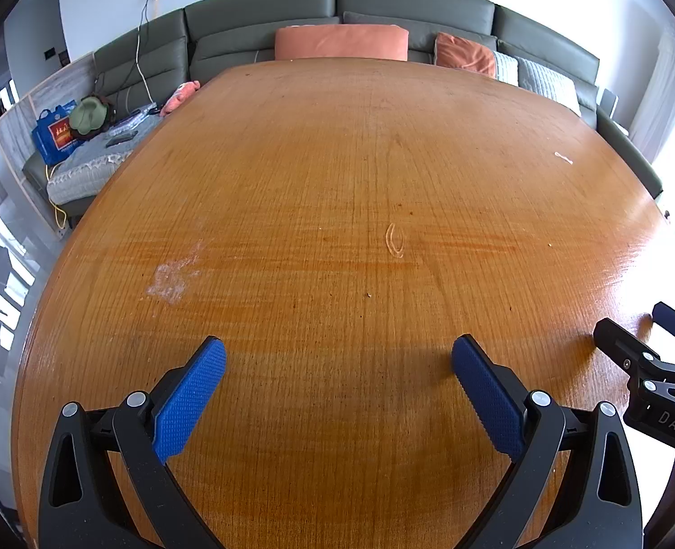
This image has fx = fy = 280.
[INFO] the spot at (406, 310) compared to the spot at (330, 239), nearer: spot at (406, 310)
[INFO] the spot at (302, 487) camera range (m): 0.086
[INFO] foreground pick, the spot at (435, 328) vs the spot at (272, 451): spot at (272, 451)
[INFO] direct distance the spot at (330, 239)–the spot at (406, 310) (m): 0.057
